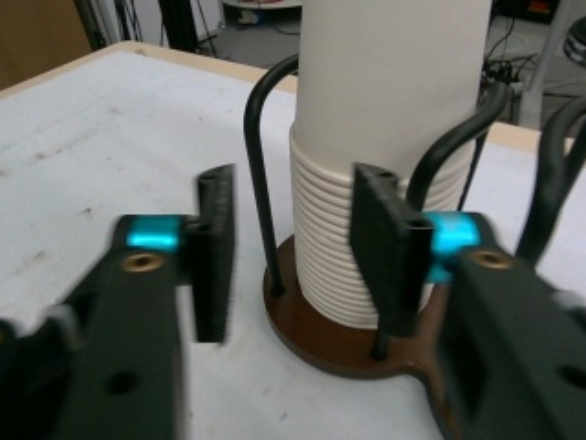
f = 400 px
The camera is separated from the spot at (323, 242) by 7 in.
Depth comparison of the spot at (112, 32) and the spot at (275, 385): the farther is the spot at (112, 32).
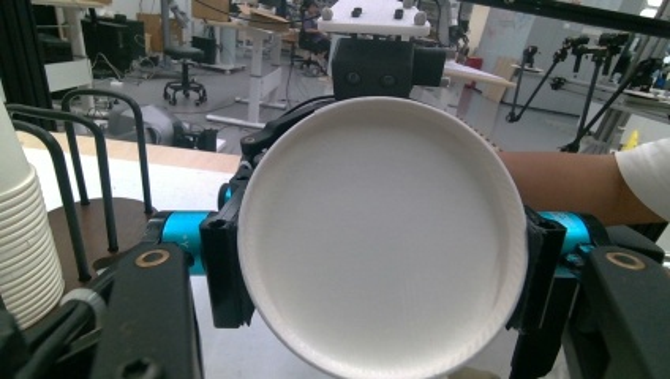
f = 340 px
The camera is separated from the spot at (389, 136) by 3 in.
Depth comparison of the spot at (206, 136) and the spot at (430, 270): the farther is the spot at (206, 136).
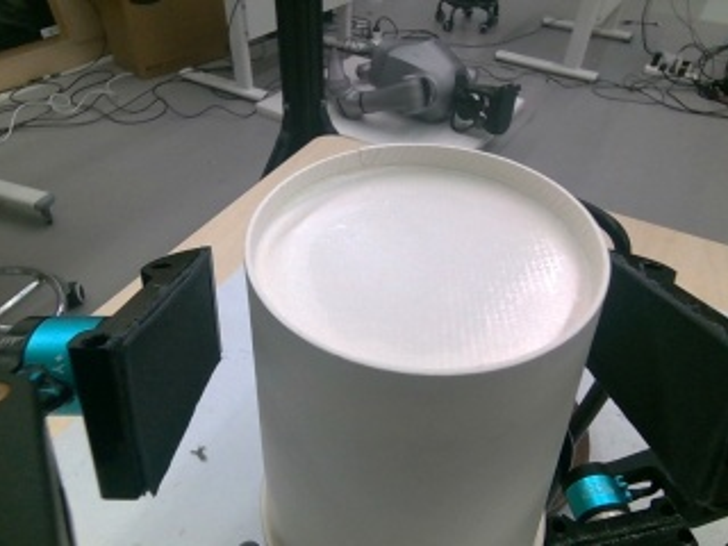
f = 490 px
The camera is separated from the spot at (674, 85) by 91 in.
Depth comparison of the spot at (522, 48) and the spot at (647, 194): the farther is the spot at (522, 48).
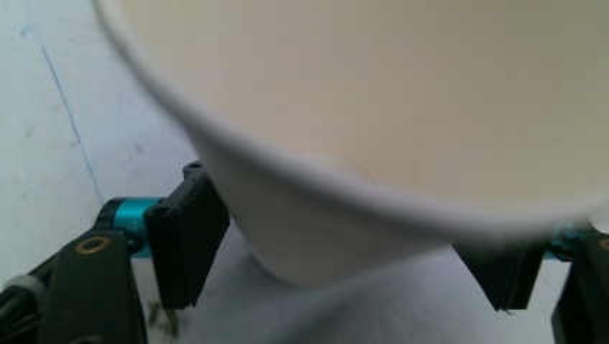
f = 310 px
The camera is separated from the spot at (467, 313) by 4 in.
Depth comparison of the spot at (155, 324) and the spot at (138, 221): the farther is the spot at (155, 324).
